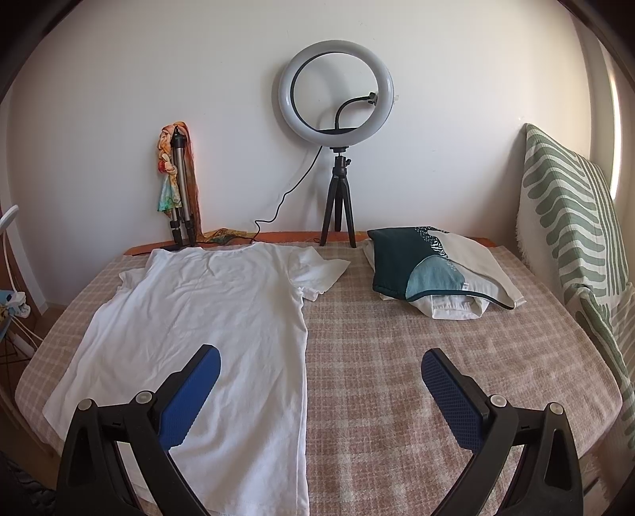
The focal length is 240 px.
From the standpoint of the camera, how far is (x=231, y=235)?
59.4cm

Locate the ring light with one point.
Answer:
[337, 92]

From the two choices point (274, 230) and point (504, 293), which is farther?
point (274, 230)

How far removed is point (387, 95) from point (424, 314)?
1.301ft

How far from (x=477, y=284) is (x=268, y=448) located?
37.4 centimetres

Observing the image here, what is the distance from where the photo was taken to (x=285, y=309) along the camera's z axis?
1.180 ft

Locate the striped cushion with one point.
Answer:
[571,223]

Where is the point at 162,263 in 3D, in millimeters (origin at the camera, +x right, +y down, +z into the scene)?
(-366, -24, 485)

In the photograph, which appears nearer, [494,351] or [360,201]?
[494,351]

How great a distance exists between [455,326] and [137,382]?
0.460 meters

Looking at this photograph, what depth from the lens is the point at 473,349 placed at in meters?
0.262

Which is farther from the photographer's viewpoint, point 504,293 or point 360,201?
point 360,201

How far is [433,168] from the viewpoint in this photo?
0.531 meters

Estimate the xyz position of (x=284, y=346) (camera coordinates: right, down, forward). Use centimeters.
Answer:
(-4.4, 9.3, 29.9)

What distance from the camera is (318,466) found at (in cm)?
16.5

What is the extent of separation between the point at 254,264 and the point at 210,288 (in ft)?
0.345

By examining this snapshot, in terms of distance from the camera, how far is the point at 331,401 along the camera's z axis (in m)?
0.226

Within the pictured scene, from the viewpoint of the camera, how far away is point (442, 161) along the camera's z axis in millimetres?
520

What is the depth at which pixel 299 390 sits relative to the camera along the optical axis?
0.787ft
